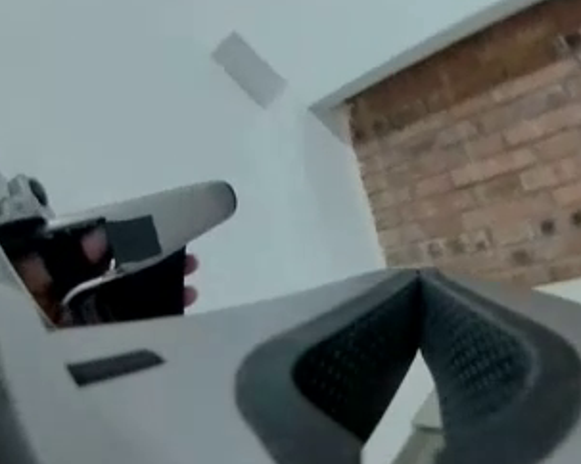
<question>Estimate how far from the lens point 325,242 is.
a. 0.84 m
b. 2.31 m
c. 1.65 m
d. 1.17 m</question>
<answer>a.</answer>
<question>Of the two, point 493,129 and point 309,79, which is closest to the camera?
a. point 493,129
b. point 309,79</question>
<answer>a.</answer>
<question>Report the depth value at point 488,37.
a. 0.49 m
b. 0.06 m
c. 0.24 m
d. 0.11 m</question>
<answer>a.</answer>
